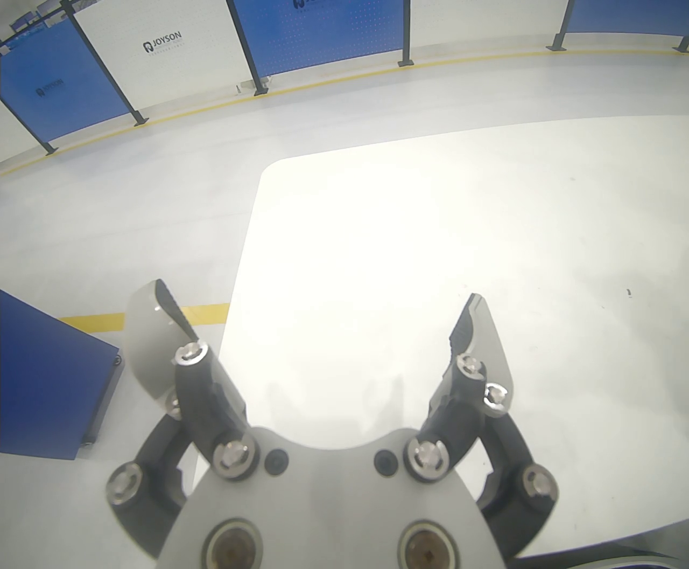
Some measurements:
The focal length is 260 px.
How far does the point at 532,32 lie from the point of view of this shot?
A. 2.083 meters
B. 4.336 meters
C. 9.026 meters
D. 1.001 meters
A
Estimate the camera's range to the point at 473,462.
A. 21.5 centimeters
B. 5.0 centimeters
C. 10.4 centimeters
A
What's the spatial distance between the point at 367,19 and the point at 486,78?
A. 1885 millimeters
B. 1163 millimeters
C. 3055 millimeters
B
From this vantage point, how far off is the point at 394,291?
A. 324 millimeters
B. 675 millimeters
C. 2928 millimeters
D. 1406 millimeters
A
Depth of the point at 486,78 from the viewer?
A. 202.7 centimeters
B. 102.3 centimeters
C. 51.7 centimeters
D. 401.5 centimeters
A
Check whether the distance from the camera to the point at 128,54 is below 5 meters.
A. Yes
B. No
A
